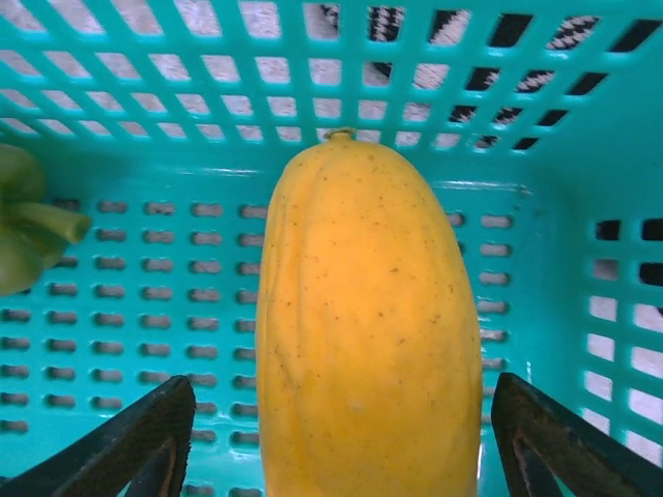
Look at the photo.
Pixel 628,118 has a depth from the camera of 0.09 m.
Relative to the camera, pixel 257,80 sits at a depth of 0.09 m.
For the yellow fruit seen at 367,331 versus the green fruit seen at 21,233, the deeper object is the green fruit.
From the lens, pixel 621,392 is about 0.11 m away.
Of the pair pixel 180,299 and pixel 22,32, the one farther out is pixel 180,299.
